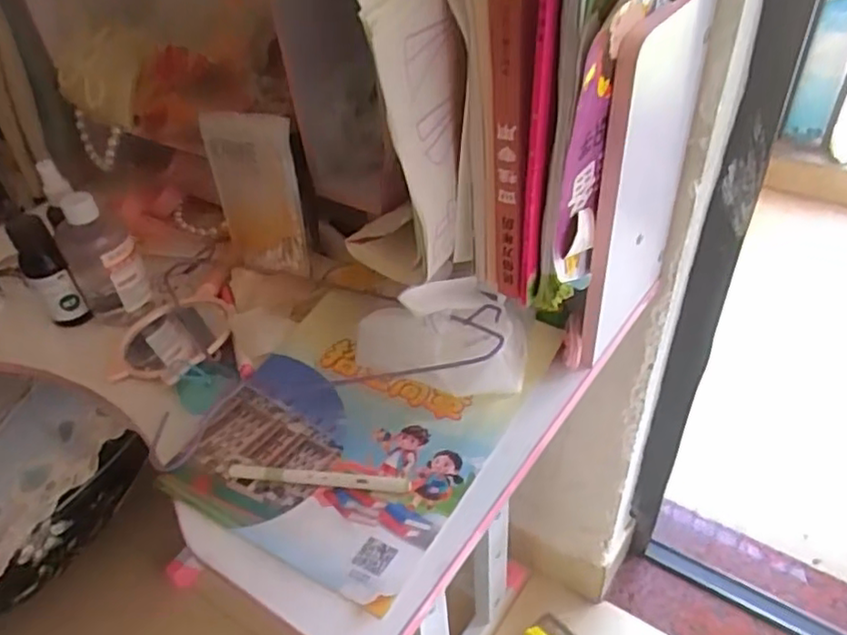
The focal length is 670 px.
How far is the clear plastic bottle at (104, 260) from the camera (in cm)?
61.5
